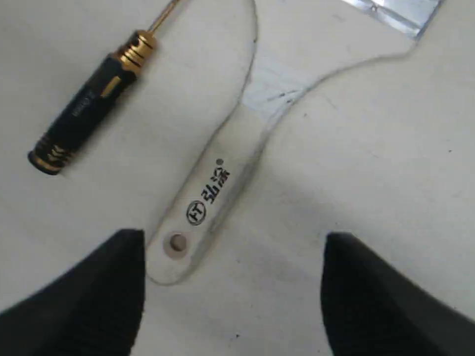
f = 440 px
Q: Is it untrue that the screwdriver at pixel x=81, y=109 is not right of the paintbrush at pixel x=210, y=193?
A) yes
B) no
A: B
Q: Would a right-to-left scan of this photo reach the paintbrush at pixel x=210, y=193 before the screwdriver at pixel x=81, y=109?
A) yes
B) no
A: A
